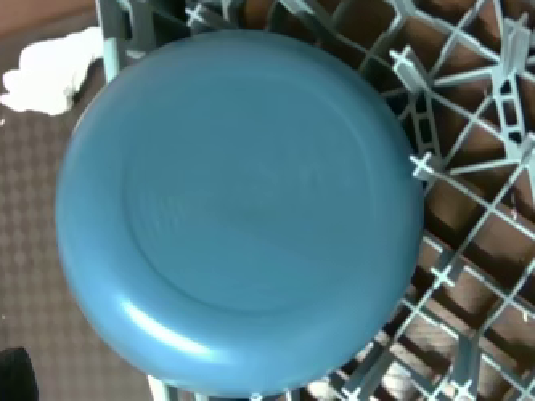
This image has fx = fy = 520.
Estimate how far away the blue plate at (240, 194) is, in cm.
25.7
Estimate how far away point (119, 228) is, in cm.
24.5
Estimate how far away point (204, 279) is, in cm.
24.2
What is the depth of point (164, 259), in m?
0.24
